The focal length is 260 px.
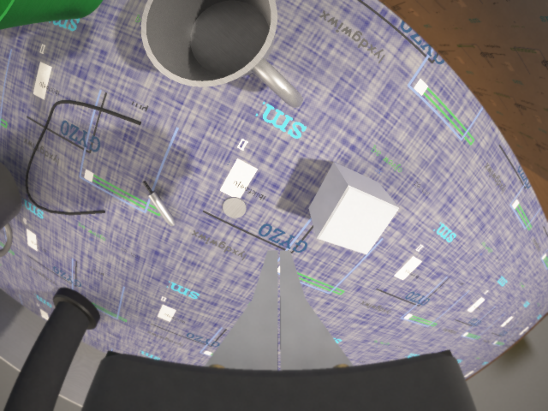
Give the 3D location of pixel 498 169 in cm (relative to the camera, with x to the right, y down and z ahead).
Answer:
(26.9, -4.2, 23.4)

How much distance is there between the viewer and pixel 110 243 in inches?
10.78

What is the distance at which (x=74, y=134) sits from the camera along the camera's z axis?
0.207m

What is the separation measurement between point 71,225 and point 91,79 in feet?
0.595

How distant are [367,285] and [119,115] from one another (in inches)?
13.24

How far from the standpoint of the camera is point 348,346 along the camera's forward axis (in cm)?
39.1

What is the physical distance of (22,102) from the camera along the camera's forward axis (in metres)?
0.181

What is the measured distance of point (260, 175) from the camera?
236 millimetres

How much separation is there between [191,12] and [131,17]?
0.066 meters

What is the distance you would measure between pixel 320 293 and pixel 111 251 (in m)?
0.266

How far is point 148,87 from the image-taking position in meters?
0.193

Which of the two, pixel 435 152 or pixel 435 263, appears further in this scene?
pixel 435 263

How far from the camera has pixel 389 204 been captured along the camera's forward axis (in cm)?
19.5

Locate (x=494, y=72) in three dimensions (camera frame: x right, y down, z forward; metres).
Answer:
(0.554, -0.335, 0.441)

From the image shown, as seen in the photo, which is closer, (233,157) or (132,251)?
(233,157)

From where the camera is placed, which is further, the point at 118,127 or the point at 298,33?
the point at 118,127

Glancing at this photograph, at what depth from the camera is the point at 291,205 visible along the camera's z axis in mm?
253
